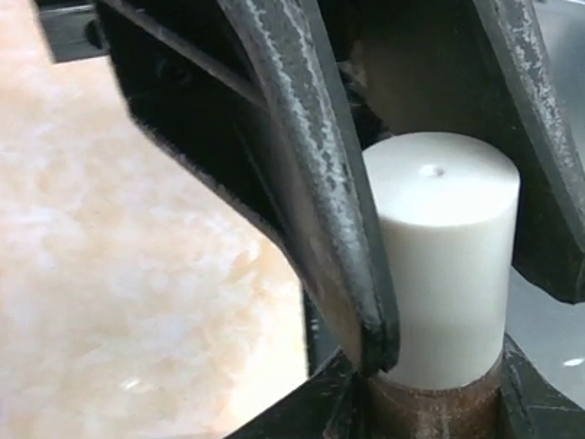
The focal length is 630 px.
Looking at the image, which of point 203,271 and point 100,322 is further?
point 203,271

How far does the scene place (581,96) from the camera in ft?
2.152

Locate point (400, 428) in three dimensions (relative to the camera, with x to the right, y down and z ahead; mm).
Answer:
(18, 35, 103)

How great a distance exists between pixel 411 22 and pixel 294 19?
2.9cm

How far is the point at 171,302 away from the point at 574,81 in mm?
499

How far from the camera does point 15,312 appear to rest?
43.4 centimetres

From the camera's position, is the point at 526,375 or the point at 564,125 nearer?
the point at 564,125

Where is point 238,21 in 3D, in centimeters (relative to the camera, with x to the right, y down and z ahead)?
(-0.6, -2.3, 7.8)

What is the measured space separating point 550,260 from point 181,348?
0.376 m

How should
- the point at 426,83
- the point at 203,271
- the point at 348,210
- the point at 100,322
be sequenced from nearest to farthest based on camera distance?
the point at 348,210 < the point at 426,83 < the point at 100,322 < the point at 203,271

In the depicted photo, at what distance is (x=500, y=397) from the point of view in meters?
0.098

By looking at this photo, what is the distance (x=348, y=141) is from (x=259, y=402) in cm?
37.1

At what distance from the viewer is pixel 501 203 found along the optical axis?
0.077m

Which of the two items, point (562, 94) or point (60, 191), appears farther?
point (562, 94)

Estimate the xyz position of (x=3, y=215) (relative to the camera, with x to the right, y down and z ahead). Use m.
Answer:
(-0.188, -0.001, 0.470)

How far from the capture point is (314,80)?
0.076m

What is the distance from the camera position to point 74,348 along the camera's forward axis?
42.6 centimetres

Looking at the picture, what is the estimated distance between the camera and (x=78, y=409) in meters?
0.406

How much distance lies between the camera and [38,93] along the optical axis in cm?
53.0

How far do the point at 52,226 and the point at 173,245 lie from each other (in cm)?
7.8

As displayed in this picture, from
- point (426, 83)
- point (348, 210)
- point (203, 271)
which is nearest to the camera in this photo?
point (348, 210)

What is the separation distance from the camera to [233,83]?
96mm
